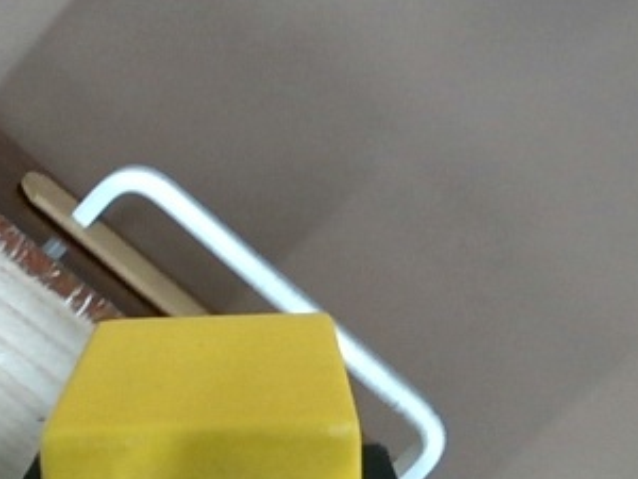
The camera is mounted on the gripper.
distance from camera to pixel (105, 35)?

40.3 cm

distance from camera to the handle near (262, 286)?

29.5 cm

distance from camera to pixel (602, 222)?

45.2 cm

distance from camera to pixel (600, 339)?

47.4 cm

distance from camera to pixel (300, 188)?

43.5 cm

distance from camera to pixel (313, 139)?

42.7 cm

